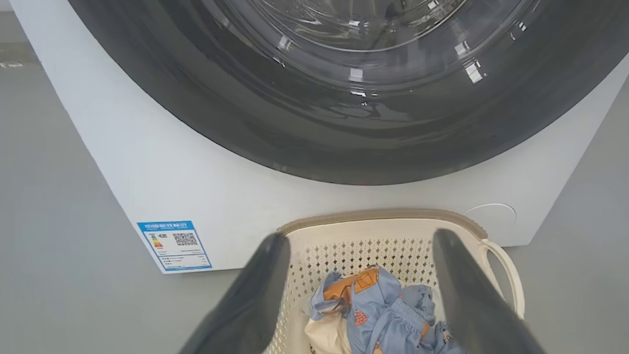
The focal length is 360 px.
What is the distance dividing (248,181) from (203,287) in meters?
0.213

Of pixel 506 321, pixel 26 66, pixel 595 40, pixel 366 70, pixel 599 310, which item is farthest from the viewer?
pixel 26 66

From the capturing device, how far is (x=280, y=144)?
1.171 ft

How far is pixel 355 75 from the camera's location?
14.15 inches

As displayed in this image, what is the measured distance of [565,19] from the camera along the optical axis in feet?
0.911

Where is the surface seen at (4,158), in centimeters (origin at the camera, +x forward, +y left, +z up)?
(80.6, 61.9, 3.6)

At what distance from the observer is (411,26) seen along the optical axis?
14.13 inches

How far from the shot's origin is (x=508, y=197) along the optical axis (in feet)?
1.541

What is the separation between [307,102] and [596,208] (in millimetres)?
620

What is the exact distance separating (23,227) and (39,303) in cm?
17.5

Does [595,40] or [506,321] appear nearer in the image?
[506,321]

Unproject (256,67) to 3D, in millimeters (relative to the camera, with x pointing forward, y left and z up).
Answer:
(320, 49, 93)

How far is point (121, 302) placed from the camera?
0.542 metres

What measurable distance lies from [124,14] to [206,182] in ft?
0.645

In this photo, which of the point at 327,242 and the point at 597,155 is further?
the point at 597,155

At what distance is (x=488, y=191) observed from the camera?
1.507 ft

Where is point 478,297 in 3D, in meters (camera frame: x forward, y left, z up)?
(0.071, -0.034, -0.025)

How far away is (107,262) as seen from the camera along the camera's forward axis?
594mm

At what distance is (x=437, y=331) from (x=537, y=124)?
0.894ft

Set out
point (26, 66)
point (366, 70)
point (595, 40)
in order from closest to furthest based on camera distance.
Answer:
point (595, 40) < point (366, 70) < point (26, 66)

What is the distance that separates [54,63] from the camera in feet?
1.112

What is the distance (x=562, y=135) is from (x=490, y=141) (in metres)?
0.131

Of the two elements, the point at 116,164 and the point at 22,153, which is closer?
the point at 116,164
